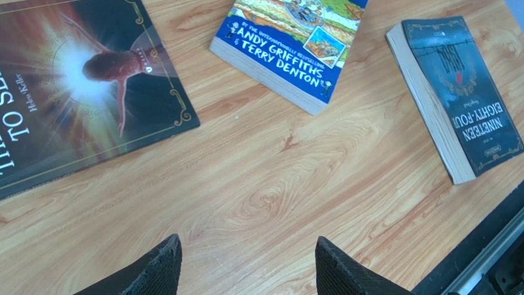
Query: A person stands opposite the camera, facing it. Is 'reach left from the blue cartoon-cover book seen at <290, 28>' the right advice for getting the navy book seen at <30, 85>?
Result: no
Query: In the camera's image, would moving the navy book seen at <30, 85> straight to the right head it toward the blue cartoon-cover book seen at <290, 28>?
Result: yes
